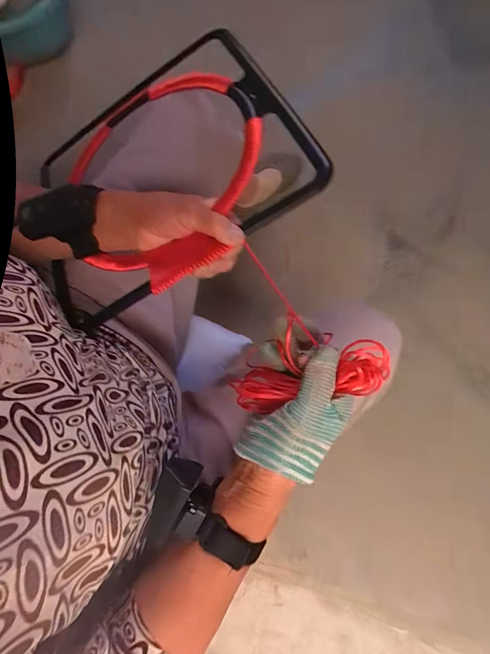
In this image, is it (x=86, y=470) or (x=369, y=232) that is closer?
(x=86, y=470)

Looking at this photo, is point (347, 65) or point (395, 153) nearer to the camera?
point (347, 65)

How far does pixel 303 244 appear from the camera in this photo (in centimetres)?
103.3

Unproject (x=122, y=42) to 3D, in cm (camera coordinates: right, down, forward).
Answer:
(-32.2, -74.7, 87.5)

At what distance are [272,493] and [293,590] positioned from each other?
75.3cm

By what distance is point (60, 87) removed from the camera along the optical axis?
0.978 m

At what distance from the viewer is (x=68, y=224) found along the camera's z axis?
316mm

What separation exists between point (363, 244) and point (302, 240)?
179mm

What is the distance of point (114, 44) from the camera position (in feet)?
2.913

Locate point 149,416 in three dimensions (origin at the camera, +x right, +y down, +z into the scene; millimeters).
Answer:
(-94, 88, 326)

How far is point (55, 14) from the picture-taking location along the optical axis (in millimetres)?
908

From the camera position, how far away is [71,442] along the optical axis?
220 mm

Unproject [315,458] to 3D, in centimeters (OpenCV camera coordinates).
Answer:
(5.4, 10.1, 25.7)

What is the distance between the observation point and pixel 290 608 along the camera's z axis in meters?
0.806

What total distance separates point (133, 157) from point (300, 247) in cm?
62.5

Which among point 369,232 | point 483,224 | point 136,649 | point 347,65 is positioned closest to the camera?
point 136,649

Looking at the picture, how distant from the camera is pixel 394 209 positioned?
0.863 m

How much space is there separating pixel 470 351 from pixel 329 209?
609 millimetres

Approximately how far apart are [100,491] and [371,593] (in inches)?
36.53

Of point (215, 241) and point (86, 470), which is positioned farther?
point (215, 241)

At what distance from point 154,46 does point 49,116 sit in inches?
16.56

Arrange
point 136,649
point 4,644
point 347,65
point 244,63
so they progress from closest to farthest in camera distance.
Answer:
point 4,644, point 136,649, point 244,63, point 347,65

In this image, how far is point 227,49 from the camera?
438 millimetres
